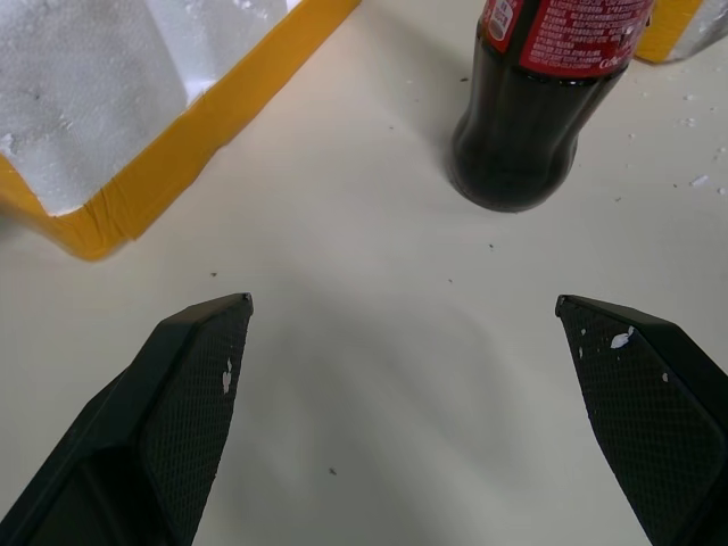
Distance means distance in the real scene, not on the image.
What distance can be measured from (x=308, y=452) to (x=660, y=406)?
0.11m

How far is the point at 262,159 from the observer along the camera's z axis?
0.733 ft

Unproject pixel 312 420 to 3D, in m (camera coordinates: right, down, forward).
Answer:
(-0.018, 0.051, 0.158)

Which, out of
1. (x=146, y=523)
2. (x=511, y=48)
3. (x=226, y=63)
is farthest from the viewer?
(x=226, y=63)

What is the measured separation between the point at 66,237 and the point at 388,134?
0.15 m

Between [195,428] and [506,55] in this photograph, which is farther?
[506,55]

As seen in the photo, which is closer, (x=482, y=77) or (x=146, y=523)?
(x=146, y=523)

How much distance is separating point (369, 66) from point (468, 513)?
0.23m

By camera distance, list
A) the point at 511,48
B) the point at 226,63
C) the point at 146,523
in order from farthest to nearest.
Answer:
the point at 226,63 → the point at 511,48 → the point at 146,523

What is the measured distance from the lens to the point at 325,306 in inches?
7.13

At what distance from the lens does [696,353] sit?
0.07 m

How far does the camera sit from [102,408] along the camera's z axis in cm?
6.1

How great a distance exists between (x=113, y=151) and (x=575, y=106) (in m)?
0.17

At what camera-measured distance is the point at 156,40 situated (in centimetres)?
16.9

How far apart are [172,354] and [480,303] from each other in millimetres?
138

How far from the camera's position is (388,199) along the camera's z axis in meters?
0.21

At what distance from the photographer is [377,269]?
191mm

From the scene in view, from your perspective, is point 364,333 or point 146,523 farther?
point 364,333

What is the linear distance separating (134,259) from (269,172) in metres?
0.07

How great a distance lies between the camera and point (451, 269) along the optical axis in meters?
0.19

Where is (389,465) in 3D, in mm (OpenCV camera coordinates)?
(9, 65, 153)

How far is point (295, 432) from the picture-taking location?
15.6cm

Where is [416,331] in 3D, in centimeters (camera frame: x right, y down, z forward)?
(2.1, 2.2, 17.7)
